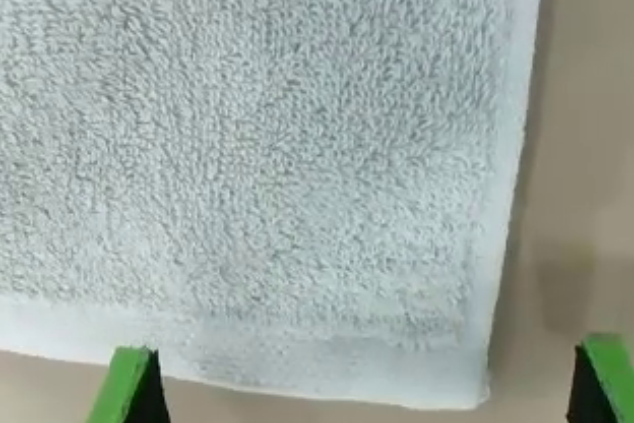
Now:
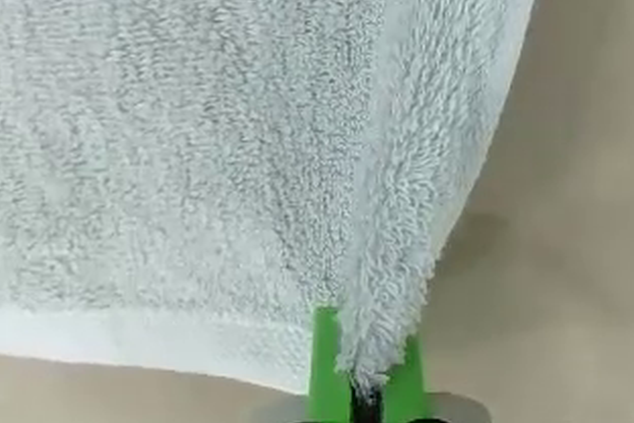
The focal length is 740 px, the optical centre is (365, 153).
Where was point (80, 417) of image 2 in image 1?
out of view
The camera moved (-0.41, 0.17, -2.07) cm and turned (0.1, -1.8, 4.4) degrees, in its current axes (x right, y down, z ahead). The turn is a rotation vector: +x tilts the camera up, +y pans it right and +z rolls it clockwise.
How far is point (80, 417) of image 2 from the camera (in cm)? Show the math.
Match in image 1: out of view, so can't triangulate
Depth: about 20.4 cm
